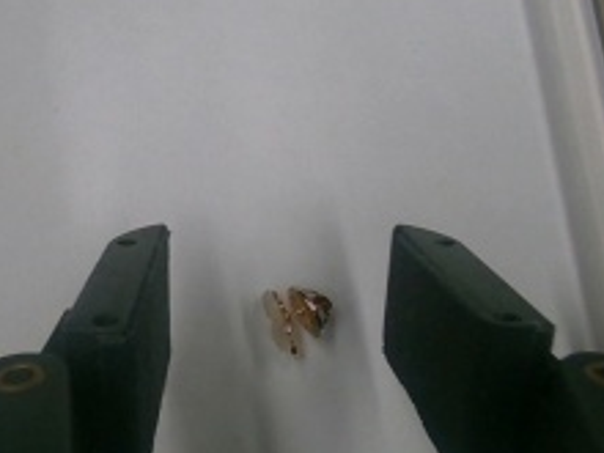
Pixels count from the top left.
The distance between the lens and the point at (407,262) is three inches.
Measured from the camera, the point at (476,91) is five inches away.
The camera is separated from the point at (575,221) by five inches.
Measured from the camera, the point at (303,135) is five inches away.
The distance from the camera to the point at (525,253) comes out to five inches.
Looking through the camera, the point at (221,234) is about five inches away.
